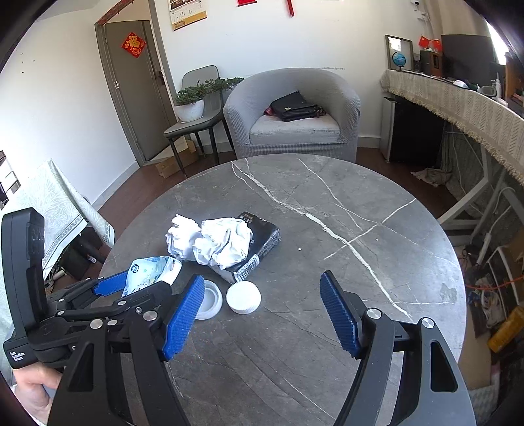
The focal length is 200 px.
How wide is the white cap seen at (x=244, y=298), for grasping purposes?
0.031 m.
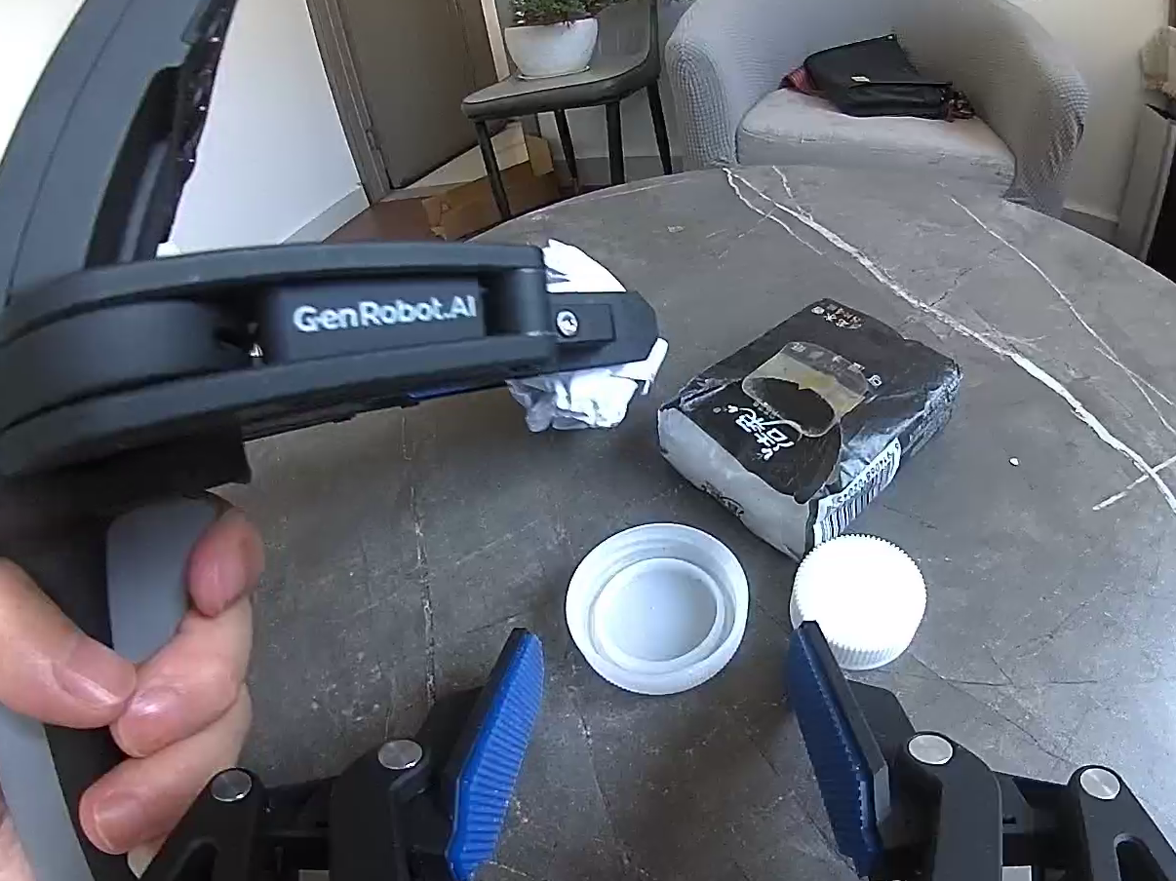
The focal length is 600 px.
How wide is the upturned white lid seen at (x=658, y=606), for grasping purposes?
0.041 m.
